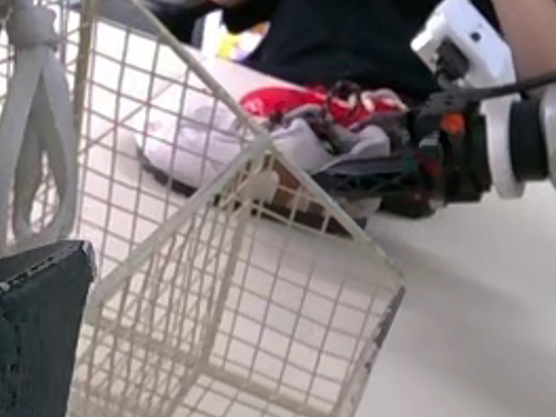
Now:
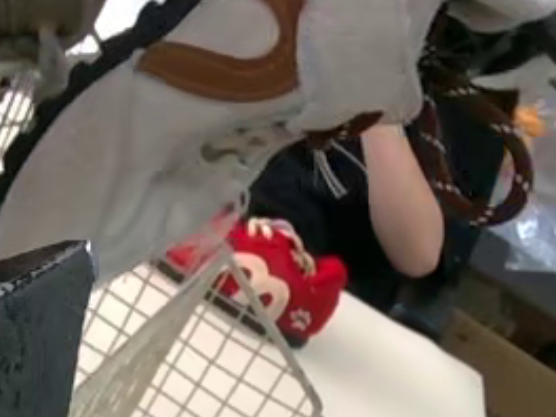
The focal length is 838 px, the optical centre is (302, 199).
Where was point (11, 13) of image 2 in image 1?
out of view
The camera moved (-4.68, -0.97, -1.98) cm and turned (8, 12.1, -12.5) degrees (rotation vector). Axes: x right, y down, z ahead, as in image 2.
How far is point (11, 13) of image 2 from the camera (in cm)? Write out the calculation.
Match in image 1: out of view, so can't triangulate
Estimated depth ~ 22.2 cm
